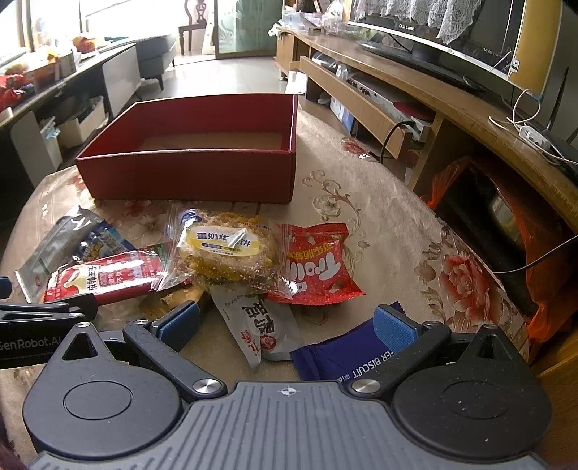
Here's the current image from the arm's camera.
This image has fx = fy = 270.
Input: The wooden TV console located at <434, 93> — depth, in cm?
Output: About 34.3 cm.
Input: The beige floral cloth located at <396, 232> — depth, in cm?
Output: About 28.9 cm.
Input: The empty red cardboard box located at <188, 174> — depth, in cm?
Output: About 27.5 cm.
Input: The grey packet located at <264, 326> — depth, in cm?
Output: About 20.0 cm.
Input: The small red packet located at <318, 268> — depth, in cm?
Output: About 23.7 cm.
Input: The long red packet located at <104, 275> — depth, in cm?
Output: About 18.6 cm.
